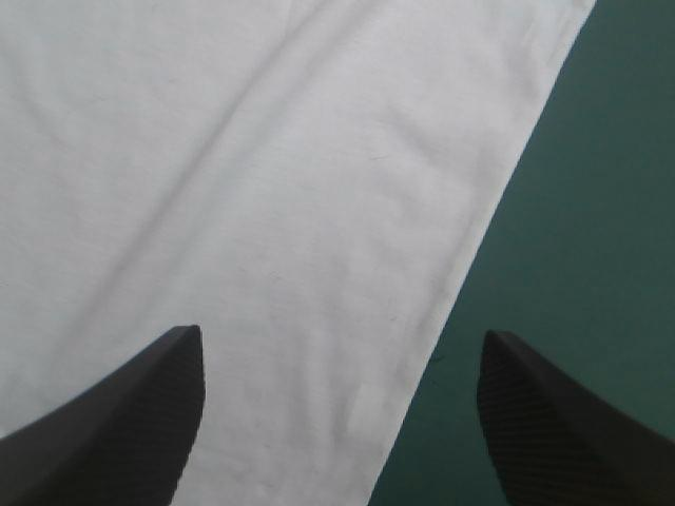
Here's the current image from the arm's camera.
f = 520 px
(1) How far back from the lens is the T-shirt located at column 212, row 158?
Solution: Depth: 23.1 cm.
(2) How far back from the lens is the spot at column 226, row 295?
Solution: Depth: 22.7 cm.
(3) How far back from the lens is the spot at column 560, row 415?
Solution: Depth: 8.4 cm.
(4) How far back from the lens is the spot at column 489, row 60?
Solution: Depth: 23.0 cm.
